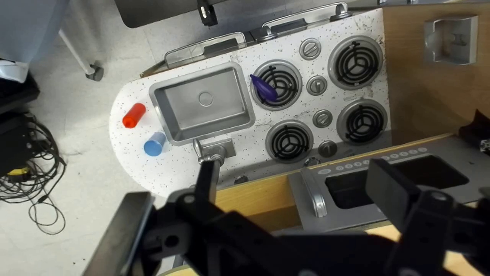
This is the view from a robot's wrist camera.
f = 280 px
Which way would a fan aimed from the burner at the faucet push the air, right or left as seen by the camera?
left
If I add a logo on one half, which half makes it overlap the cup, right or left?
left
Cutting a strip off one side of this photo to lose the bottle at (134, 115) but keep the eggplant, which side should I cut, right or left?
left
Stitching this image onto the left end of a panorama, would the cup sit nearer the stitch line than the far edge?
no
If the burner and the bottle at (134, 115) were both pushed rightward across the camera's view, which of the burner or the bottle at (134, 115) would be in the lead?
the burner
